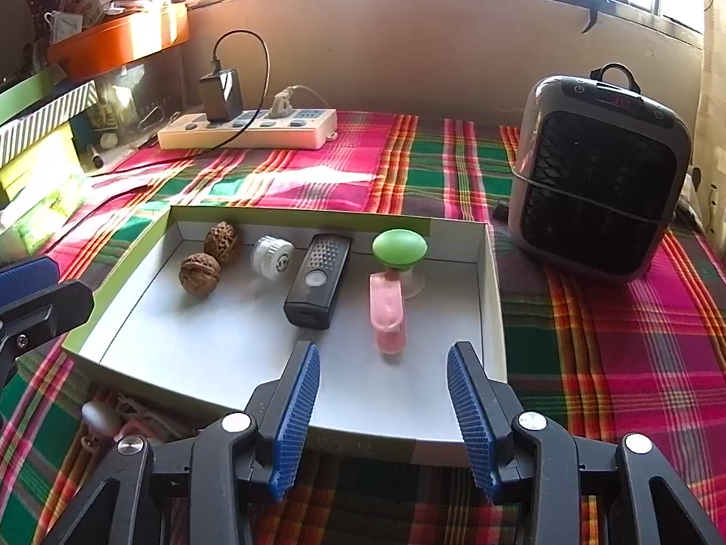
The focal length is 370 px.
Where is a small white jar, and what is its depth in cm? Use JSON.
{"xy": [272, 256], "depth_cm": 22.3}
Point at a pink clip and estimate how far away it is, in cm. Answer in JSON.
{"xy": [387, 315], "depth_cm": 19.0}
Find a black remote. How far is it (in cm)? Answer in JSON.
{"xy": [318, 289], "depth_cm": 20.5}
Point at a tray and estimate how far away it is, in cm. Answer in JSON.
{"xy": [493, 300], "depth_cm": 19.1}
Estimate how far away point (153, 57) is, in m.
0.465
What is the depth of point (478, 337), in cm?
20.5
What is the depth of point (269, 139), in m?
0.404
